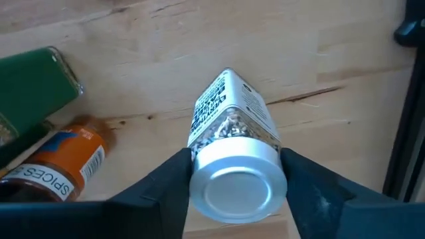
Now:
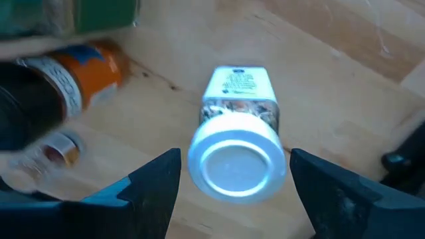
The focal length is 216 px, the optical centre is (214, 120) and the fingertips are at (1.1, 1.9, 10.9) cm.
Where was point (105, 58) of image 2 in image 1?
[77, 133]
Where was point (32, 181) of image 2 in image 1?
out of view
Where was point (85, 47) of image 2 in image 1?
[56, 136]
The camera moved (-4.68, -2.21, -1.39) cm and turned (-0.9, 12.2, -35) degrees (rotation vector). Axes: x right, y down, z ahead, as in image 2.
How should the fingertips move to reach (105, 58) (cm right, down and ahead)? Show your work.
Same point in image 1: (77, 133)
Lens distortion: small
Without the rotation = (77, 133) rotated by (0.9, -12.2, 35) degrees = (27, 21)
Parallax in x = 27 − 105 = -78 px
Pixels from centre = 27 − 214 = -187 px
Depth = (focal length × move right − pixels from centre × move ahead) / parallax = (216 × (-4.68) − (-187) × (-1.39)) / (-78) = (-1010.88 − 259.93) / (-78) = -1270.81 / (-78) = 16.3 cm
Right of the camera ≈ -8.4 cm
Down from the camera ≈ -4.8 cm
From the fingertips = (right, down, depth) − fingertips = (-8.4, -4.8, 16.3) − (1.1, 1.9, 10.9) = (-9.5, -6.7, 5.4) cm
Between the fingers? no
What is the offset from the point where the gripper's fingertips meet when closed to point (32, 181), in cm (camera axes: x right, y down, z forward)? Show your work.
Same point in image 1: out of view, so can't triangulate
Depth by eye ≈ 19.4 cm
Right of the camera ≈ -16.7 cm
Down from the camera ≈ 5.5 cm
From the fingertips = (right, down, depth) − fingertips = (-16.7, 5.5, 19.4) − (1.1, 1.9, 10.9) = (-17.8, 3.6, 8.5) cm
Between the fingers? no
